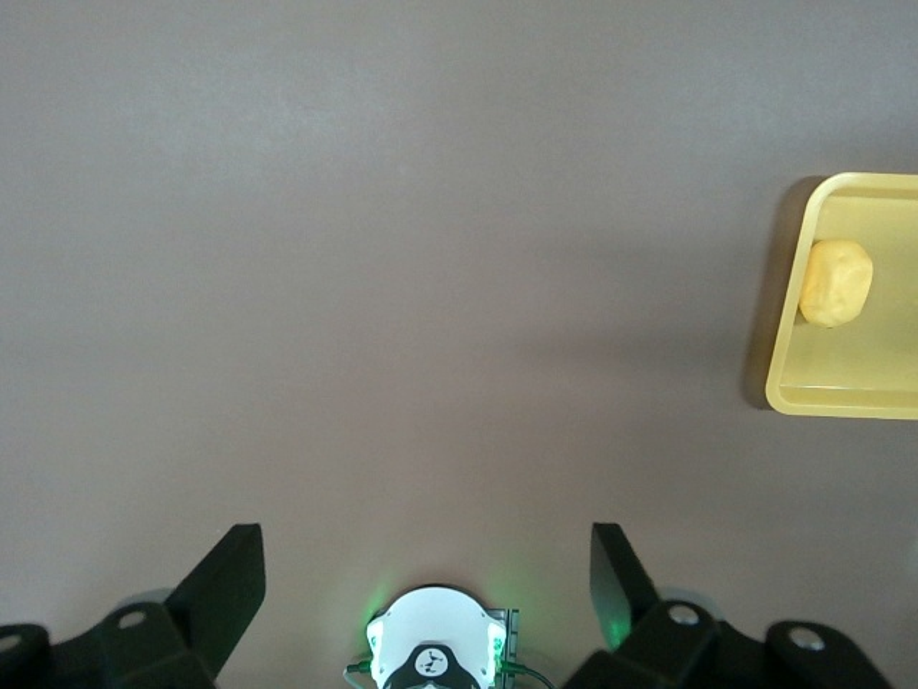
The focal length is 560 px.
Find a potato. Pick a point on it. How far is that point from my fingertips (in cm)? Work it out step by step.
Where the fingertips would meet: pixel (428, 560), depth: about 16.4 cm
Potato: pixel (839, 269), depth: about 55.4 cm
Ahead = object depth - fingertip depth = 55.4 - 16.4 = 39.0 cm
Right of the fingertips: about 38.9 cm
Down from the fingertips: about -14.4 cm
Total distance = sqrt(ahead^2 + right^2 + down^2) = sqrt(39.0^2 + 38.9^2 + (-14.4)^2) = 56.9 cm
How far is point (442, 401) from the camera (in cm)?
65.0
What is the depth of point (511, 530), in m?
0.700
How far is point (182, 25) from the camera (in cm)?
53.8
